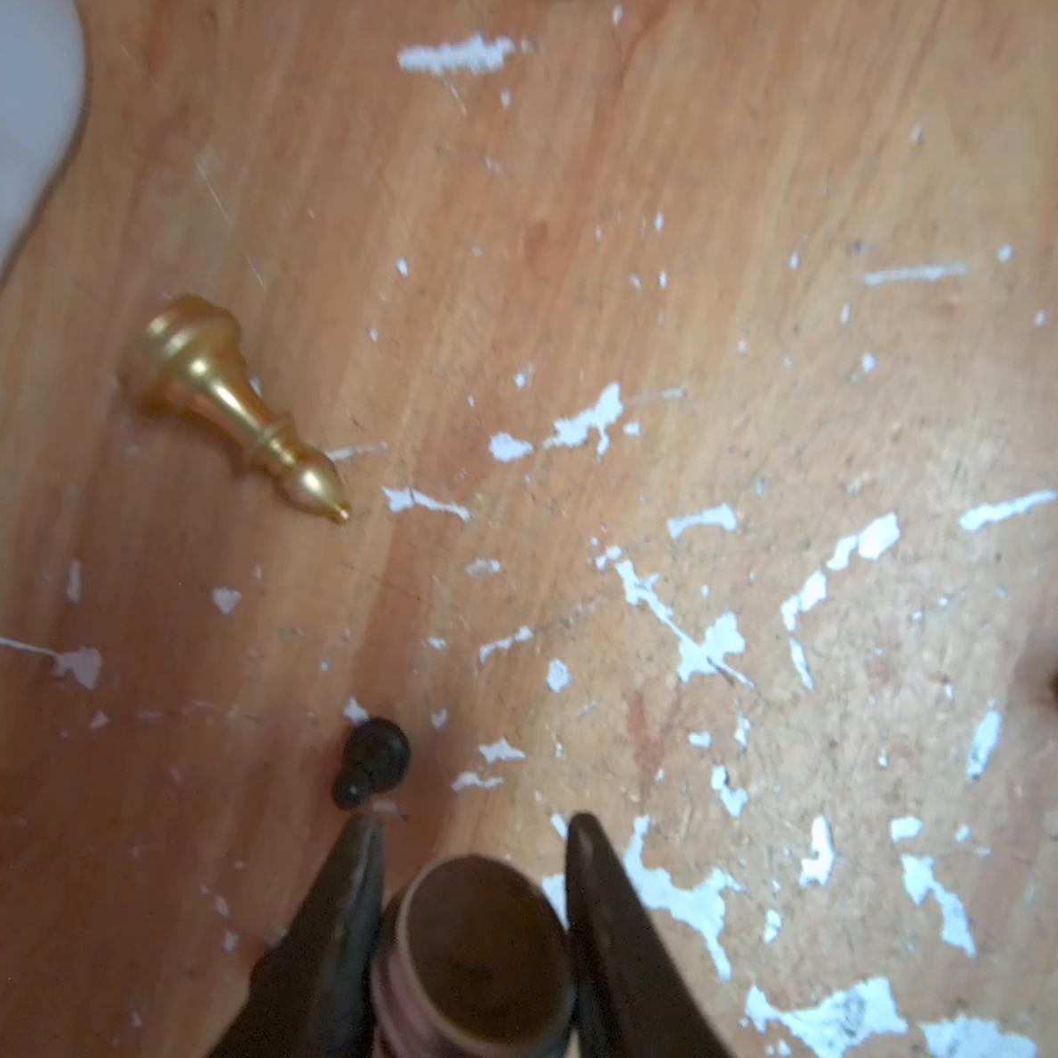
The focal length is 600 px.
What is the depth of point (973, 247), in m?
0.129
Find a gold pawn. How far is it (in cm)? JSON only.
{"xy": [181, 374], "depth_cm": 12.9}
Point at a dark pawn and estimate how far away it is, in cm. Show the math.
Pixel: (377, 747)
Edge pixels: (343, 758), (404, 776)
Size in the image = √((404 − 343)² + (776 − 758)²) = 64 px
Real size ≈ 1.5 cm
Depth = focal length × real size ÷ size in the image = 600 × 1.5 ÷ 64 = 14.1 cm
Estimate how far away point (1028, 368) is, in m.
0.127
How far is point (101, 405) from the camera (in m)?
0.158
